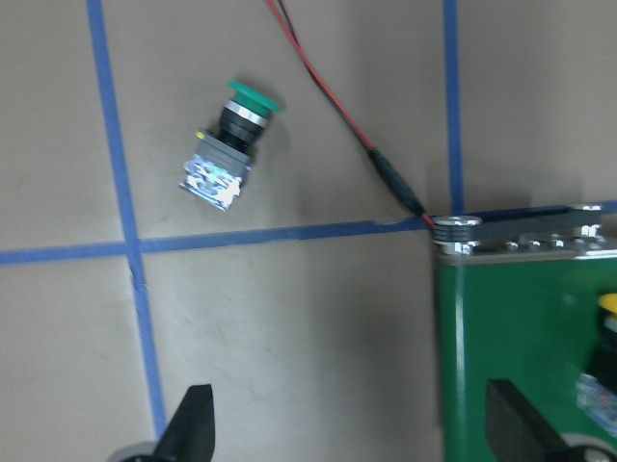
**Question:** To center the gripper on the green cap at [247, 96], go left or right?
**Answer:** Aligning the TCP with the green cap at [247, 96] requires a shift to the left.

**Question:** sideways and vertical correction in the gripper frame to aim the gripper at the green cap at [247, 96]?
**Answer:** The in-plane displacement from the gripper axis to the green cap at [247, 96] amounts to 0.054 meters to the left and 0.128 meters up.

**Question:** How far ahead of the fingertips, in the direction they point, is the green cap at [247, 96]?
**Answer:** The along-axis distance from the fingertips to the green cap at [247, 96] works out to 0.135 meters.

